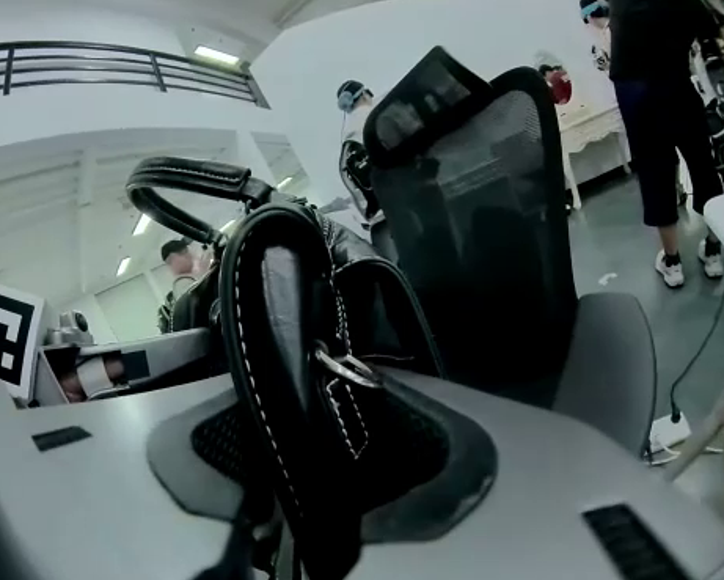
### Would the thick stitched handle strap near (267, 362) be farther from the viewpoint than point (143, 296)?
Nope.

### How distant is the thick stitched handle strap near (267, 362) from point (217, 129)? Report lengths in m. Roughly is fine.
2.61 m.

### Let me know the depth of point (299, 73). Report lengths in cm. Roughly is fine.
209 cm.

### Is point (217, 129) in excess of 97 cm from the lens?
Yep.

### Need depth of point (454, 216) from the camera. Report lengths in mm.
516 mm.

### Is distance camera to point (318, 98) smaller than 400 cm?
Yep.

